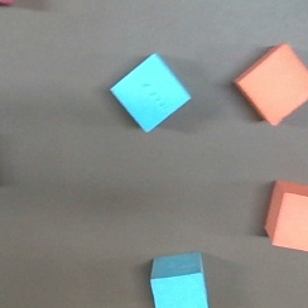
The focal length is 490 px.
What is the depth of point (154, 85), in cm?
50.1
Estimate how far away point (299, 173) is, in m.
0.582
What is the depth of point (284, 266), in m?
0.609
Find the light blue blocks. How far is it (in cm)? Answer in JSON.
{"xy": [179, 288], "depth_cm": 55.1}
